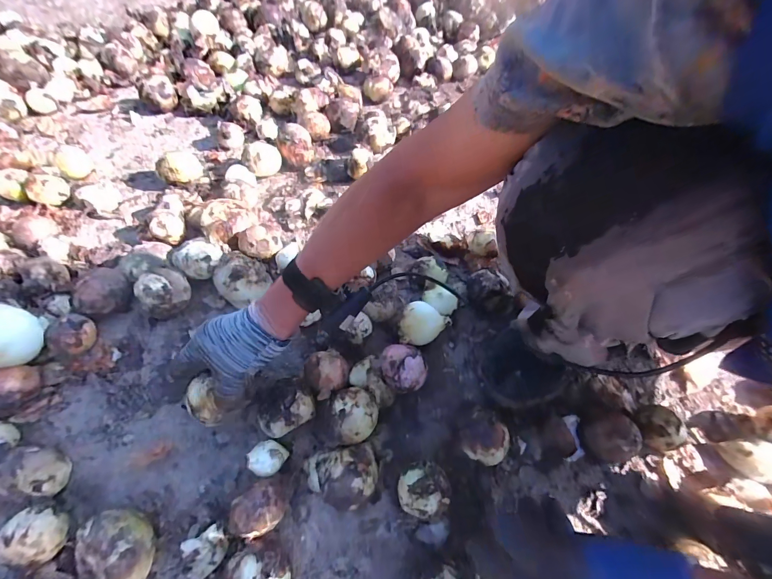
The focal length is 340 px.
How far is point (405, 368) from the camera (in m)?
0.428
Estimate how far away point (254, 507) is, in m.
0.334
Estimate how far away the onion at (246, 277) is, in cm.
51.6
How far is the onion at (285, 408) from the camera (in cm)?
41.8
